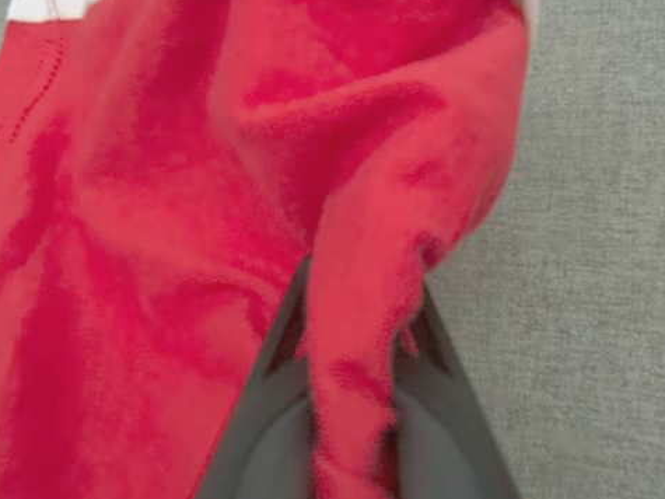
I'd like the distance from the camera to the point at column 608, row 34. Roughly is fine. The point at column 608, row 34 has a depth from the camera of 19 cm.
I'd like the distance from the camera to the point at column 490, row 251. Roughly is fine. The point at column 490, row 251 has a depth from the camera of 17 cm.
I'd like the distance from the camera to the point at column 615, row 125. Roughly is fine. The point at column 615, row 125 has a depth from the camera of 18 cm.
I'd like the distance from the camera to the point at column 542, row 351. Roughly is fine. The point at column 542, row 351 has a depth from the camera of 16 cm.
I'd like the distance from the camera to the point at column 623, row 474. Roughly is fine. The point at column 623, row 474 has a depth from the camera of 15 cm.
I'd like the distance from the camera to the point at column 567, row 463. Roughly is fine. The point at column 567, row 463 has a depth from the camera of 15 cm.
